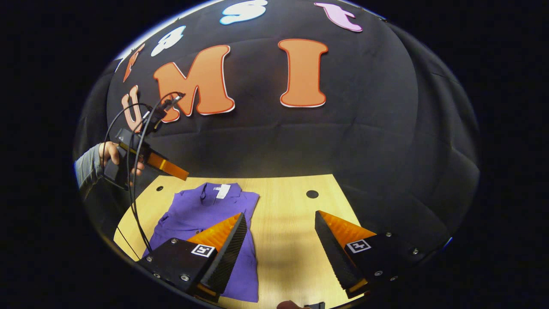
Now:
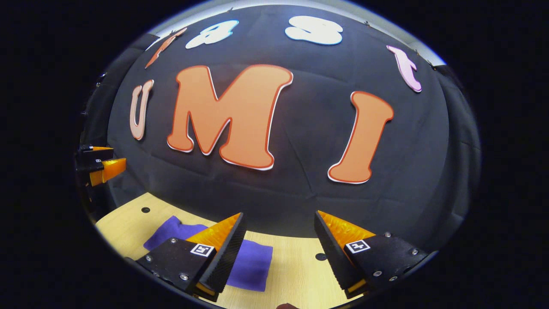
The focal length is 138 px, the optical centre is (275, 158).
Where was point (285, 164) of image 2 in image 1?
[244, 102]
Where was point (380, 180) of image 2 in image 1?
[341, 104]
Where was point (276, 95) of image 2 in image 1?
[221, 61]
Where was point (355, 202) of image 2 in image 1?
[323, 128]
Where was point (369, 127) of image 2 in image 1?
[303, 61]
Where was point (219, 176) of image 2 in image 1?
[203, 128]
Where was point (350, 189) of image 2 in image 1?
[310, 113]
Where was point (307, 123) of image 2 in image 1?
[249, 71]
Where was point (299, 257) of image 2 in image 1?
[290, 191]
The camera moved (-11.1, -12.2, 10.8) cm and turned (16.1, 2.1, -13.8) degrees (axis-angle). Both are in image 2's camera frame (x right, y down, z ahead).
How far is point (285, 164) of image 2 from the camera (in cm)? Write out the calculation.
Match in image 1: (244, 102)
Lens distortion: too large to triangulate
Depth by eye ≈ 36.4 cm
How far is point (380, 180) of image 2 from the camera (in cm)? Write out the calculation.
Match in image 1: (341, 104)
Lens distortion: too large to triangulate
Depth by eye ≈ 36.8 cm
